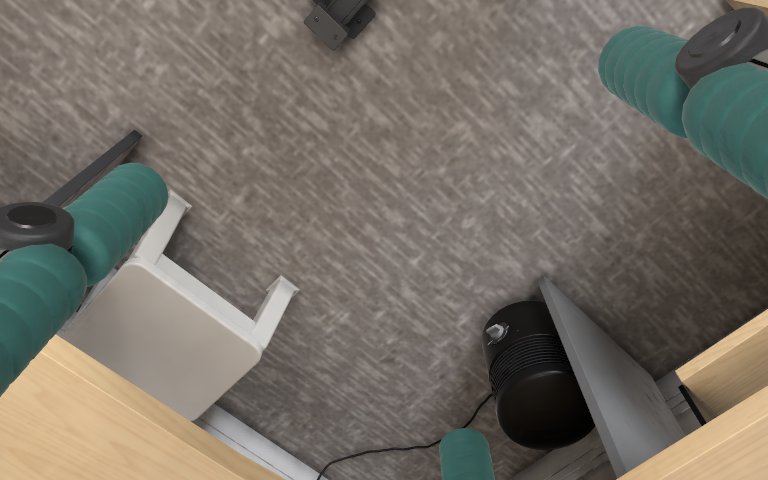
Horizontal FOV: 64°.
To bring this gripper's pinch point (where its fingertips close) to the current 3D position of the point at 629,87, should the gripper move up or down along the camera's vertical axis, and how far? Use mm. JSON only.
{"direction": "up", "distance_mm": 34}

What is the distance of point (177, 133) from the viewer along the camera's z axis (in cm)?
118.8

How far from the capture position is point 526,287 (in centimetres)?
133.5

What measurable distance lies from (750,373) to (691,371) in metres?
0.059

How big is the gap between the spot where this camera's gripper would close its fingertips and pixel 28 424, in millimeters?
505

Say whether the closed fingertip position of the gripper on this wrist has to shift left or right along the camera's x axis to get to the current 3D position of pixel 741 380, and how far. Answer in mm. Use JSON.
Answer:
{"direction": "right", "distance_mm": 364}

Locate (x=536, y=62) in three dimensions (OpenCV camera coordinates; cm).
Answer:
(27.7, -32.3, 111.8)

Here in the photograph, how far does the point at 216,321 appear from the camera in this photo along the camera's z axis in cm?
110.9

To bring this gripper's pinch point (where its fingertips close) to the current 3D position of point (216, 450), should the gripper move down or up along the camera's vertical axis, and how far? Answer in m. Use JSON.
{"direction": "down", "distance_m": 0.188}

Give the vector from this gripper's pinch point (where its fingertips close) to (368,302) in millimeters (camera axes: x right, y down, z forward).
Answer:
(-41, 135, 1192)

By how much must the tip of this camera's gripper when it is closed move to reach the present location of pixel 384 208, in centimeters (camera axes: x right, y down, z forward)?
(-0.5, -6.8, 108.7)

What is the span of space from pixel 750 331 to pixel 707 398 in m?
0.087

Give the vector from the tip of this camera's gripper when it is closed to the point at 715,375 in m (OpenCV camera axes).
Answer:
(0.336, 0.136, 0.468)

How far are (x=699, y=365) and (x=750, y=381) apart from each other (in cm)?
5.7

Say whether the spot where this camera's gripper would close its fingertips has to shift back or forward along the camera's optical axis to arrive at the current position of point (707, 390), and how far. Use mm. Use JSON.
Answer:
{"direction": "forward", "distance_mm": 477}

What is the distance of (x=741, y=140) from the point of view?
85 millimetres

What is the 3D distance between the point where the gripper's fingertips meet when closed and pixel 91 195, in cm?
7.9

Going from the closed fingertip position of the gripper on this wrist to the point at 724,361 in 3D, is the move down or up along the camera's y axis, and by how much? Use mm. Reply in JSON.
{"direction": "down", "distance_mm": 120}

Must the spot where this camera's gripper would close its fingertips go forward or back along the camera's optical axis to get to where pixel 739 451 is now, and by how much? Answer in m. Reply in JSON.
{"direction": "forward", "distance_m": 0.367}

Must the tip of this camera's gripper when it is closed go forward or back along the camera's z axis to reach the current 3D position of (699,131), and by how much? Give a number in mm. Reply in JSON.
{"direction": "back", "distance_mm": 70}
